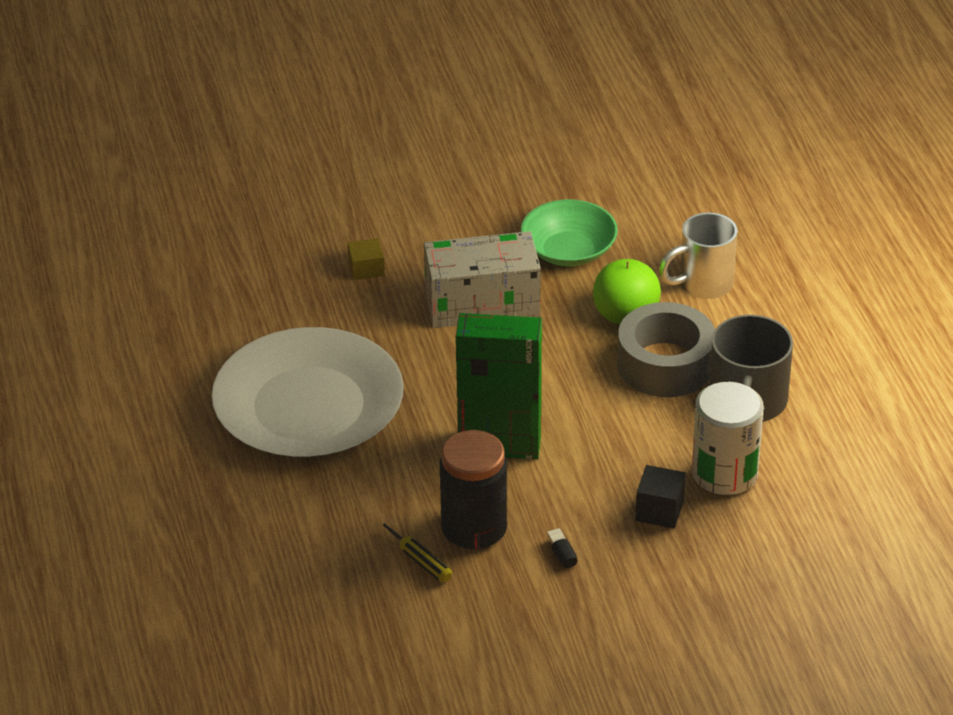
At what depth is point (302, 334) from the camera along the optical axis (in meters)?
3.126

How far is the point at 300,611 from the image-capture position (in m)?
2.826

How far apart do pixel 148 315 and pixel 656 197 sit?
0.658 metres

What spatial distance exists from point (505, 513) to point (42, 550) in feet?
1.662

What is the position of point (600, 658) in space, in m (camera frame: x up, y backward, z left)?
(-0.314, -2.771, -0.130)

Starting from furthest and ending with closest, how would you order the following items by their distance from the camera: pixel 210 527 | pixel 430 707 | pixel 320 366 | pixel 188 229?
pixel 188 229 > pixel 320 366 > pixel 210 527 > pixel 430 707

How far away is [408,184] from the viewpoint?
132.74 inches

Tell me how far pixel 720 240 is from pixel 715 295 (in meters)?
0.069

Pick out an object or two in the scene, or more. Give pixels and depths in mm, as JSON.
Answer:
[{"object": "mug", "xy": [704, 257], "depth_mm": 3156}, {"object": "screwdriver", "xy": [423, 557], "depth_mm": 2859}]

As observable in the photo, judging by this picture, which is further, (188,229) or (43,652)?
(188,229)

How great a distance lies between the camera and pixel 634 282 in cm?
311.6

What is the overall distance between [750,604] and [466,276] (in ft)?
1.815

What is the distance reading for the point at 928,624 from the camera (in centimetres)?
280.2

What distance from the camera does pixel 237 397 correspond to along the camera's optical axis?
3.060 metres

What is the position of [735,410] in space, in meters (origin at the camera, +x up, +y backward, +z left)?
(-0.057, -2.890, -0.282)

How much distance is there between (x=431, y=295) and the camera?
313.5cm

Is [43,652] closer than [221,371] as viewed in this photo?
Yes

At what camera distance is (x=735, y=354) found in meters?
3.081
